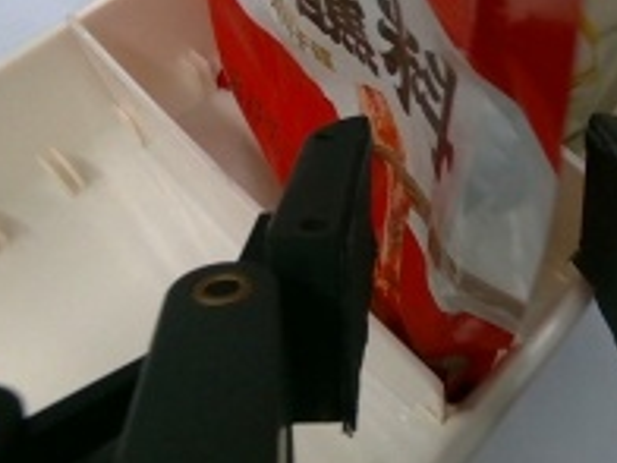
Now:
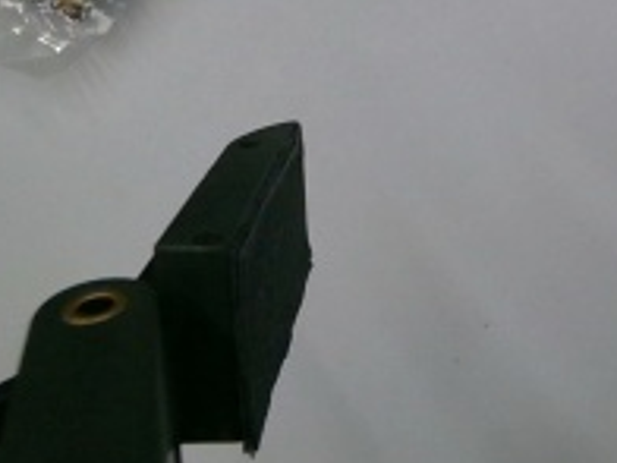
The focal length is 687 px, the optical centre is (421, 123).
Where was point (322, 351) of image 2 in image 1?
out of view
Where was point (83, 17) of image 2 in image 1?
out of view
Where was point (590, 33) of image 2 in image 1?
out of view
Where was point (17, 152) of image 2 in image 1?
out of view
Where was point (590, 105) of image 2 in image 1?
out of view
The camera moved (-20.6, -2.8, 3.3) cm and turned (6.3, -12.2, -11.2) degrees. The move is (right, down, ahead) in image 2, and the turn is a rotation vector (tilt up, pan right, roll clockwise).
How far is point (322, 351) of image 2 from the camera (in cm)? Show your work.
In image 1: out of view, so can't triangulate
Depth ≈ 18.9 cm
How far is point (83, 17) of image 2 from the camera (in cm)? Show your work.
In image 1: out of view, so can't triangulate
Depth ≈ 26.2 cm
